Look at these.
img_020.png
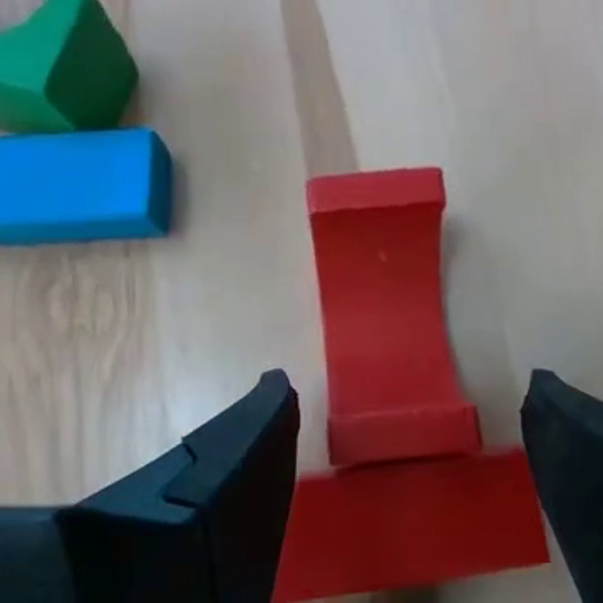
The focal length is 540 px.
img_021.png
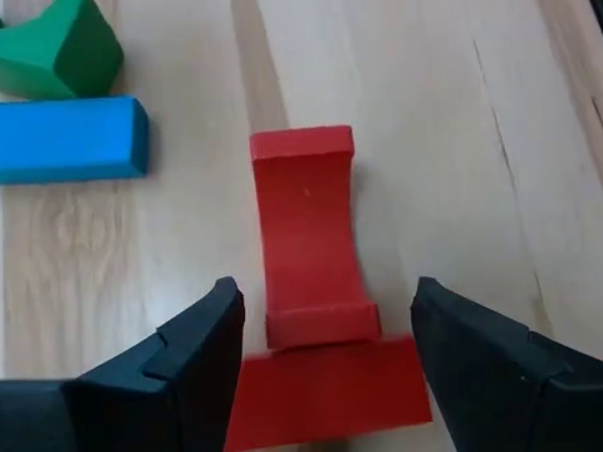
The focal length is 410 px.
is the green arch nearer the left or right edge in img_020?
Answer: left
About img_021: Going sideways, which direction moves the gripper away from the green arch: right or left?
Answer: right
